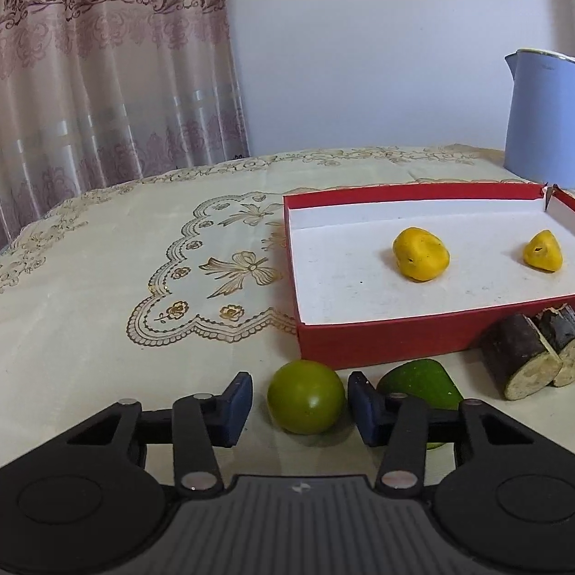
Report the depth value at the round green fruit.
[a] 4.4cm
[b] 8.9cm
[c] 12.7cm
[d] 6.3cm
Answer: c
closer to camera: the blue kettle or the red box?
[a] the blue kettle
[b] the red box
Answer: b
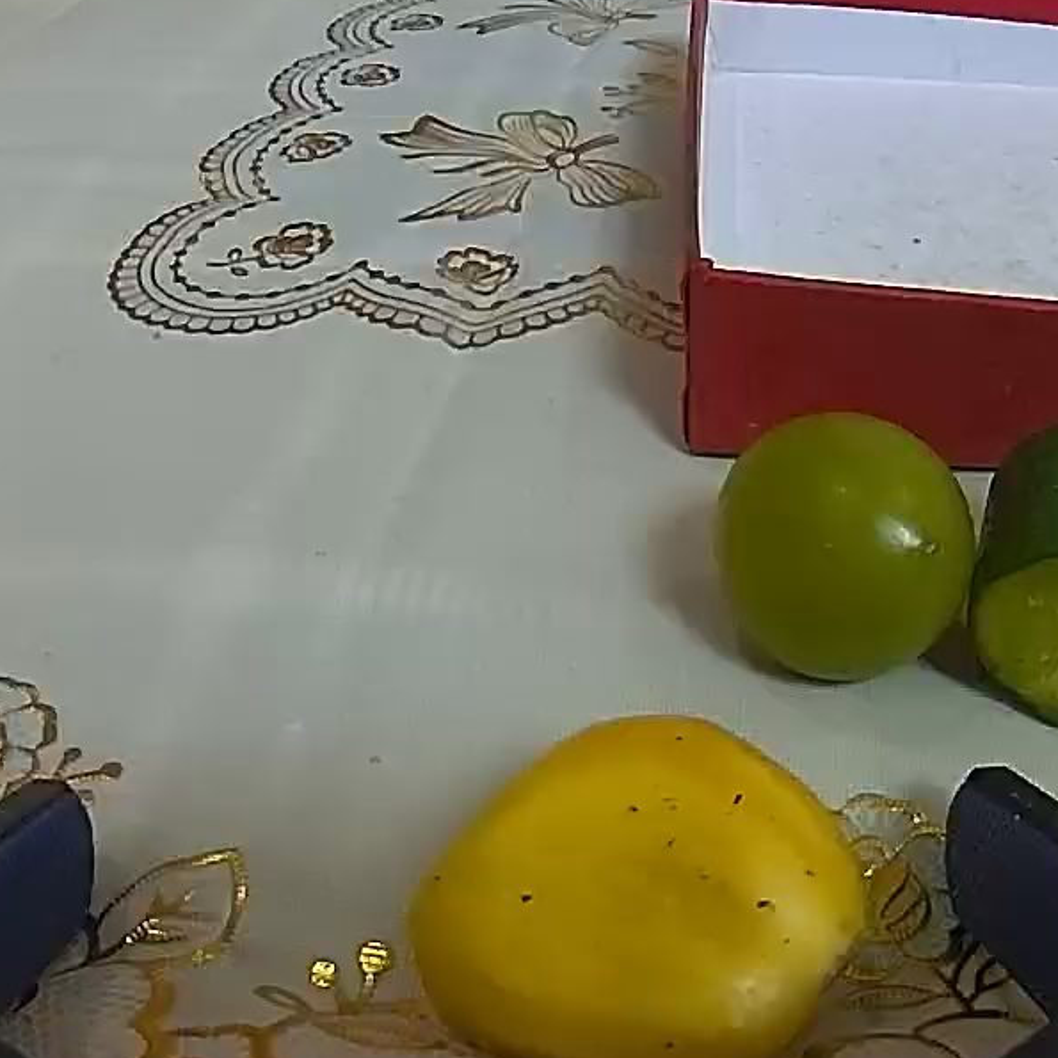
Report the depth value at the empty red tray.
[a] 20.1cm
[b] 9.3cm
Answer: a
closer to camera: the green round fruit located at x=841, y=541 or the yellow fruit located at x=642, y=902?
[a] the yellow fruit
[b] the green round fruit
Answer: a
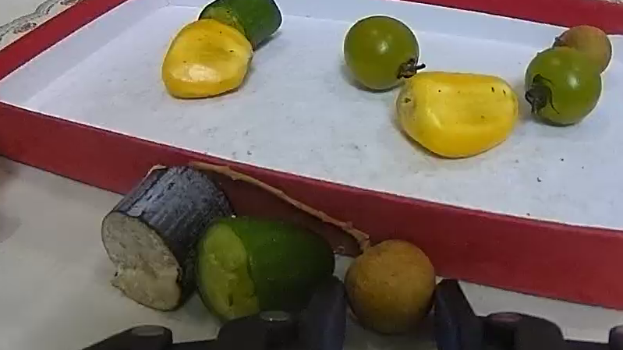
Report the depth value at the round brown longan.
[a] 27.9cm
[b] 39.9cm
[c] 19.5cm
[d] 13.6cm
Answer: d
